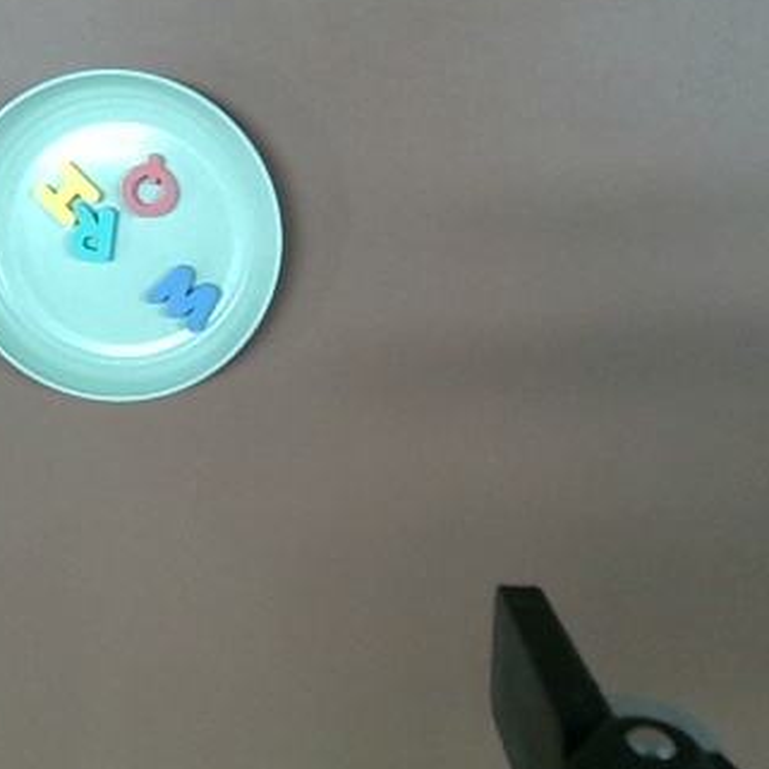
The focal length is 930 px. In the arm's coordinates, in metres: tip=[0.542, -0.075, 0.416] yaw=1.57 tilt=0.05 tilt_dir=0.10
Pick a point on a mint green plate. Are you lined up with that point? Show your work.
Mint green plate: at (89, 305)
Where the gripper would land: (260, 288)
Gap right in the image ≈ -0.107 m
Gap up in the image ≈ -0.010 m
Image right, in the arm's axes = (cos(yaw), sin(yaw)) = (cos(1.57), sin(1.57)) = (0.001, 1.000)
Image up, in the arm's axes = (-sin(yaw), cos(yaw)) = (-1.000, 0.001)
Move = gap right × image right + gap up × image up = -0.107 × (0.001, 1.000) + (-0.010) × (-1.000, 0.001) = (0.010, -0.107) m
Target = tip + move = (0.542, -0.075) + (0.010, -0.107) = (0.552, -0.182) m
Distance to move = √(0.010² + (-0.107)²) = 0.107 m
Lined up (within 0.02 m)? 0.107 ≥ 0.02, so no
